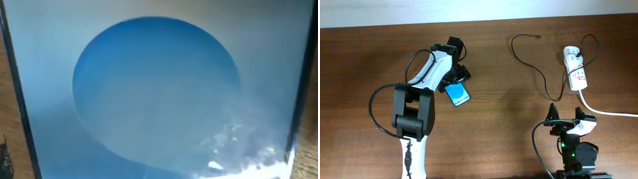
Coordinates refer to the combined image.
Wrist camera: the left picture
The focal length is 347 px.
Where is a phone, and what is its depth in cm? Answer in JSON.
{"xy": [159, 64], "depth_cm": 8.8}
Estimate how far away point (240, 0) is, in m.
0.081
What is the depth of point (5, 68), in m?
0.099
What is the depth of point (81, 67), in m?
0.090
